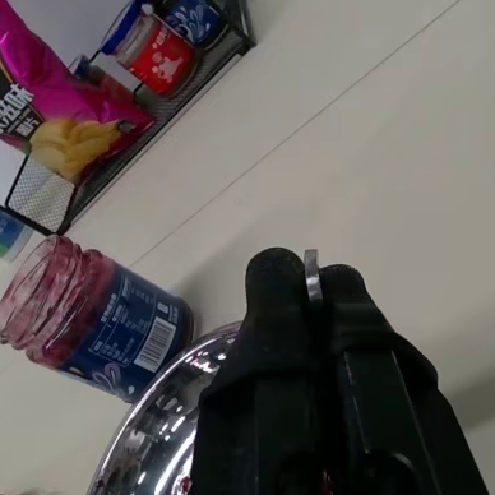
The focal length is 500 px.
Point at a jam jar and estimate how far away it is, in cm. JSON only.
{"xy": [84, 317], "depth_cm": 21.8}
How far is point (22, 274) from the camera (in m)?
0.232
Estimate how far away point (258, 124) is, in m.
0.327
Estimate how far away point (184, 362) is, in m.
0.200
